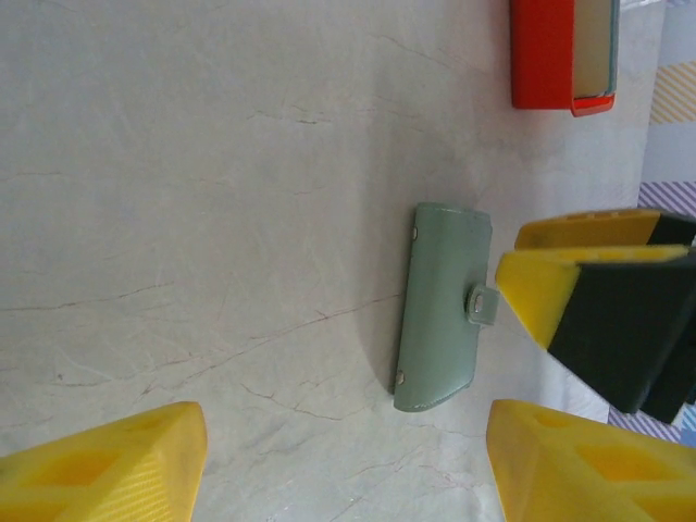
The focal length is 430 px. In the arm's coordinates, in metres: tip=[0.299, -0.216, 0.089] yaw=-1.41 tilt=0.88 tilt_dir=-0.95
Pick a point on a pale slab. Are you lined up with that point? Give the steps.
Pale slab: pixel (595, 45)
Where the gripper would land, going straight down: (188, 356)
Gap right in the picture ≈ 0.252 m
Gap up in the picture ≈ 0.153 m
Picture right, in the arm's axes = (cos(yaw), sin(yaw)) = (cos(-1.41), sin(-1.41)) = (0.160, -0.987)
Picture up, in the arm's axes = (-sin(yaw), cos(yaw)) = (0.987, 0.160)
Move = gap right · picture right + gap up · picture up = 0.252 · (0.160, -0.987) + 0.153 · (0.987, 0.160) = (0.191, -0.224) m
Goal = tip + move = (0.299, -0.216) + (0.191, -0.224) = (0.490, -0.440) m
Distance to move = √(0.191² + (-0.224)²) = 0.294 m
Lined up (within 0.02 m)? 0.294 ≥ 0.02, so no
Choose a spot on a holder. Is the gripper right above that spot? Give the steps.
Holder: pixel (440, 310)
Where the gripper would land, going straight down: (188, 356)
Gap right in the picture ≈ 0.124 m
Gap up in the picture ≈ -0.002 m
Picture right, in the arm's axes = (cos(yaw), sin(yaw)) = (cos(-1.41), sin(-1.41)) = (0.160, -0.987)
Picture up, in the arm's axes = (-sin(yaw), cos(yaw)) = (0.987, 0.160)
Move = gap right · picture right + gap up · picture up = 0.124 · (0.160, -0.987) + (-0.002) · (0.987, 0.160) = (0.018, -0.123) m
Goal = tip + move = (0.299, -0.216) + (0.018, -0.123) = (0.317, -0.339) m
Distance to move = √(0.018² + (-0.123)²) = 0.124 m
Lined up (within 0.02 m)? 0.124 ≥ 0.02, so no
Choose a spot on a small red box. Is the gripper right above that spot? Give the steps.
Small red box: pixel (544, 56)
Where the gripper would land, going straight down: (188, 356)
Gap right in the picture ≈ 0.218 m
Gap up in the picture ≈ 0.142 m
Picture right, in the arm's axes = (cos(yaw), sin(yaw)) = (cos(-1.41), sin(-1.41)) = (0.160, -0.987)
Picture up, in the arm's axes = (-sin(yaw), cos(yaw)) = (0.987, 0.160)
Move = gap right · picture right + gap up · picture up = 0.218 · (0.160, -0.987) + 0.142 · (0.987, 0.160) = (0.175, -0.192) m
Goal = tip + move = (0.299, -0.216) + (0.175, -0.192) = (0.474, -0.408) m
Distance to move = √(0.175² + (-0.192)²) = 0.260 m
Lined up (within 0.02 m)? 0.260 ≥ 0.02, so no
